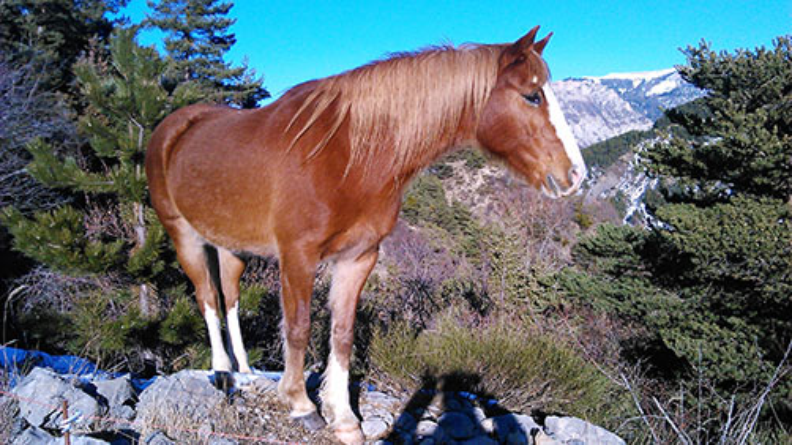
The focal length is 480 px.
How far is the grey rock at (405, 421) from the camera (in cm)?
304.5
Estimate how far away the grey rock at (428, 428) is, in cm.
300.4
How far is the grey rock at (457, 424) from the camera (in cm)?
302.5
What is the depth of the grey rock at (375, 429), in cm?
289.8
